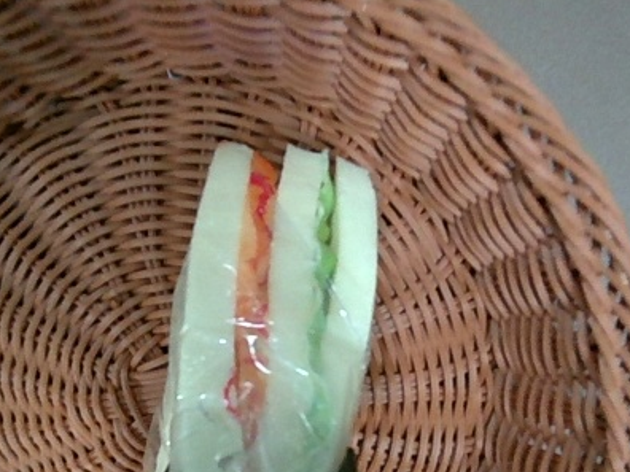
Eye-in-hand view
How far is it from the surface at [358, 288] over to the surface at [112, 377]? I need it in mm. Digits only.
116
From the surface at [263, 342], how far is the surface at [540, 180]? I need it in mm. Digits only.
85
Determine whether the surface at [263, 342] is located at a distance greater than 94mm from the camera. Answer yes or no.
Yes
Camera-wise, the surface at [540, 180] or the surface at [112, 377], which is closer?
surface at [540, 180]
